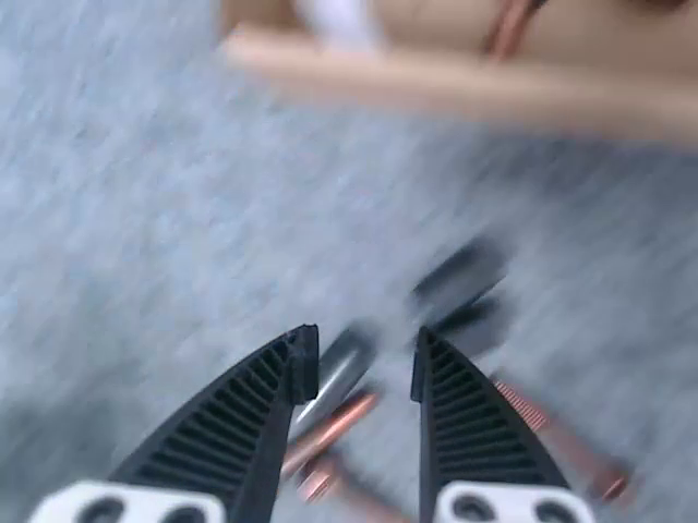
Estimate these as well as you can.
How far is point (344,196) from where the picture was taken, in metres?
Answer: 0.198
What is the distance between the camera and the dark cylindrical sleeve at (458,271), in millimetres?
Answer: 186
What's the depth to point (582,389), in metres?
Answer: 0.207
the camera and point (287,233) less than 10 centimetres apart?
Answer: Nope
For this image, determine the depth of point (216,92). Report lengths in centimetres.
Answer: 19.4
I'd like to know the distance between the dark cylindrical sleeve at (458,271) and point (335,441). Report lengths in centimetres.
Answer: 9.4
